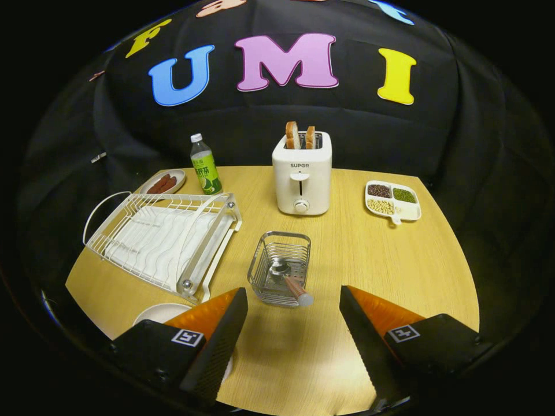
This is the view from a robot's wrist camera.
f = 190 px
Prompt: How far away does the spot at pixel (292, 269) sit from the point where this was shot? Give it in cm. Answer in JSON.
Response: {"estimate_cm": 29.2}

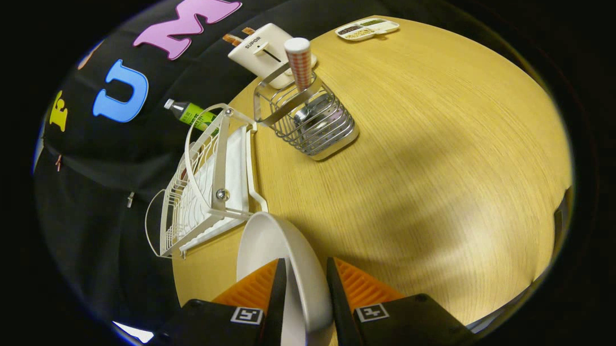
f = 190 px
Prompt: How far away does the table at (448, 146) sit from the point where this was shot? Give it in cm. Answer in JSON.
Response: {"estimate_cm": 14.1}

